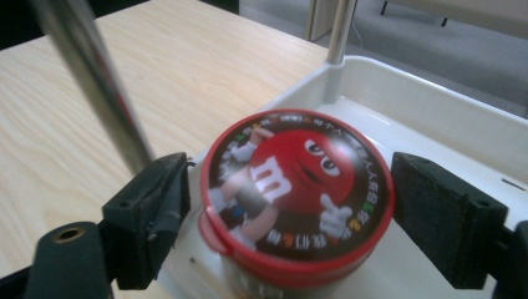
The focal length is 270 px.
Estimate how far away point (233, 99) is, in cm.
29.4
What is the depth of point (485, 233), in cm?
6.4
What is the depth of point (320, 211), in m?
0.078
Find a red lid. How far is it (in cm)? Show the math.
Position in the image: (298, 189)
Edge pixels: (216, 143), (372, 247)
Span in the image = sqrt((372 - 216)^2 + (247 - 143)^2) = 187 px
Real span: about 5.8 cm
Distance = focal length * real span / span in the image = 270 * 5.8 / 187 = 8.4 cm
